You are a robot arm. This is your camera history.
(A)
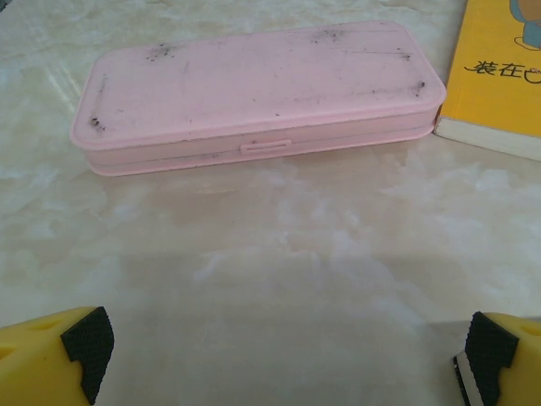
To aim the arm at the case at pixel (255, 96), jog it 1.8 centimetres left and 3.3 centimetres up.
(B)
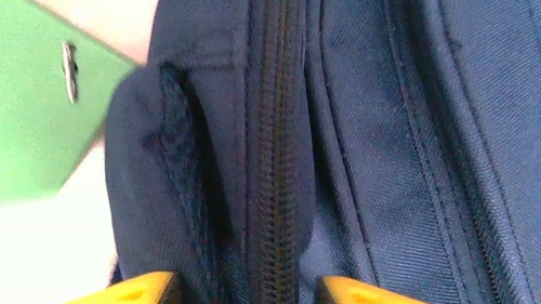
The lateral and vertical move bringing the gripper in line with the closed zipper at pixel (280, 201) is 0.7 centimetres right and 2.2 centimetres up.
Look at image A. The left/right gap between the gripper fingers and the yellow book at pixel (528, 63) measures 15.3 centimetres right.
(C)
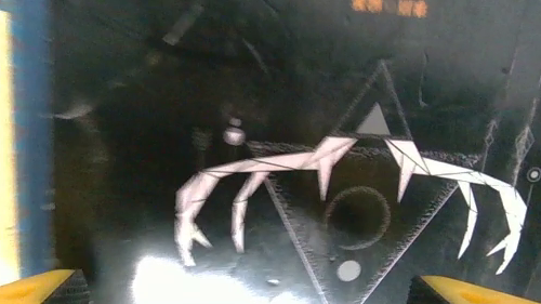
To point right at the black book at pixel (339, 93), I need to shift 2.1 centimetres right and 3.9 centimetres up.
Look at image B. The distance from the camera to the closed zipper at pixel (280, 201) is 8.8 centimetres.
